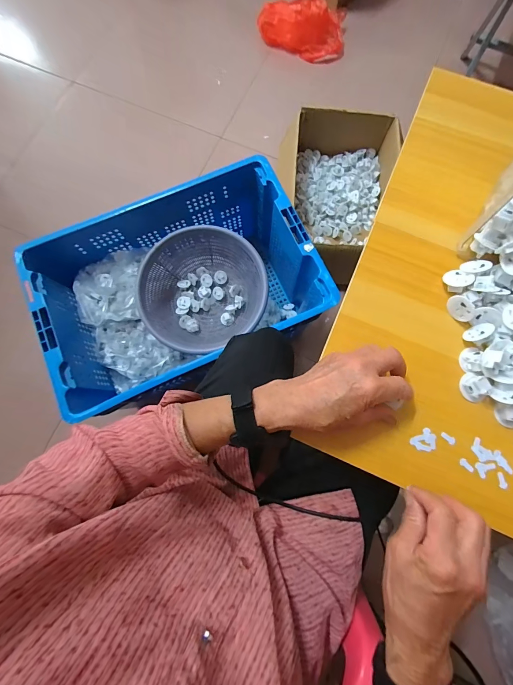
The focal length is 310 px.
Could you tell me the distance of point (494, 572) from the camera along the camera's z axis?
825 mm

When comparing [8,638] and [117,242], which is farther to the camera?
[117,242]

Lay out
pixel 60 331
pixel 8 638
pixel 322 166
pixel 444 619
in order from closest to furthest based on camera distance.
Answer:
pixel 8 638 < pixel 444 619 < pixel 60 331 < pixel 322 166

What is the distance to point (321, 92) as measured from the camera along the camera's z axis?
113.9 centimetres

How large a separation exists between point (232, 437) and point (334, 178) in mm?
952

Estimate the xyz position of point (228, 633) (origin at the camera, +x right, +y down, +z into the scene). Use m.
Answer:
(-0.024, 0.261, 0.297)

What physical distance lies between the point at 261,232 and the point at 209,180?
230 millimetres

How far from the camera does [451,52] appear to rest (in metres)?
1.155

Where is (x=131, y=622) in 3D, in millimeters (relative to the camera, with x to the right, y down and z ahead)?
(-91, 204, 243)

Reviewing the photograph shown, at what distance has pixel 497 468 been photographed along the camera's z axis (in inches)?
13.58

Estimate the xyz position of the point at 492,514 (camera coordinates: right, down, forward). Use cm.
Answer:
(25.7, 18.5, 34.0)

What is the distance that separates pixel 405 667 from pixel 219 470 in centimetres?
28.5

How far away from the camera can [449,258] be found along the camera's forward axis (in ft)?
1.280

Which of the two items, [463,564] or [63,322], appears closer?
[463,564]

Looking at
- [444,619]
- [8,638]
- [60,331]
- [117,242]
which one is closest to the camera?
[8,638]

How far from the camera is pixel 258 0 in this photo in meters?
1.203

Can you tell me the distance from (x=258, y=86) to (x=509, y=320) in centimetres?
121.0

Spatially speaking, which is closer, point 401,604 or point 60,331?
point 401,604

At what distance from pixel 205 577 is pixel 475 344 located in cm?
38.4

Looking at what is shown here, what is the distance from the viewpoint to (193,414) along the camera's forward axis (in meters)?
0.321

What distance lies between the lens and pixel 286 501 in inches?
18.53

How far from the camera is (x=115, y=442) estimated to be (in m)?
0.307

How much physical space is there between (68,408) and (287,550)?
46.2 centimetres
